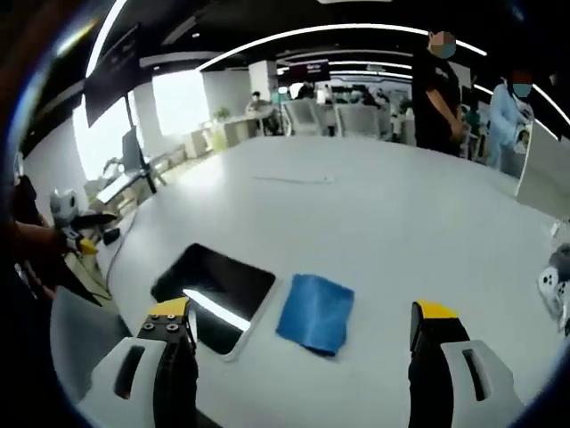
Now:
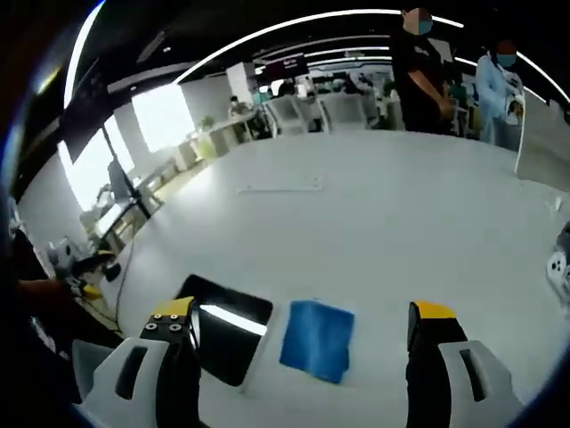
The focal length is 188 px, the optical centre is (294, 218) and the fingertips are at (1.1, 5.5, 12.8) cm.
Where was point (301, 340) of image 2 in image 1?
[300, 311]
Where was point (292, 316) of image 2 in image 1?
[293, 288]
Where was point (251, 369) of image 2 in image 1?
[245, 336]
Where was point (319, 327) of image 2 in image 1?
[319, 300]
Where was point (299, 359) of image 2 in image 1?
[296, 331]
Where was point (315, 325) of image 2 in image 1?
[315, 297]
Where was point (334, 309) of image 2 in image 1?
[335, 285]
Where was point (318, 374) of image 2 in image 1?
[314, 344]
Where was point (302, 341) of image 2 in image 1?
[301, 313]
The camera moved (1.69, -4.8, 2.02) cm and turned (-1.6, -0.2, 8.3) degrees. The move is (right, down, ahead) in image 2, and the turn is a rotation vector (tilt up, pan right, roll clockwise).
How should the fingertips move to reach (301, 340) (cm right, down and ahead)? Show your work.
In image 1: (300, 311)
Lens distortion: too large to triangulate
Depth ≈ 21.6 cm
Right of the camera ≈ 0.9 cm
Down from the camera ≈ 16.5 cm
Offset = (right, down, depth) - fingertips = (0.9, 16.5, 21.6) - (1.1, 5.5, 12.8) = (-0.2, 11.0, 8.8) cm
Would the fingertips close on that exact spot? no
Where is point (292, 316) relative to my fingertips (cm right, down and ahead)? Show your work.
In image 1: (293, 288)
Lens distortion: too large to triangulate
Depth ≈ 25.1 cm
Right of the camera ≈ -0.3 cm
Down from the camera ≈ 14.6 cm
Offset = (right, down, depth) - fingertips = (-0.3, 14.6, 25.1) - (1.1, 5.5, 12.8) = (-1.4, 9.1, 12.3) cm
Would the fingertips close on that exact spot? no
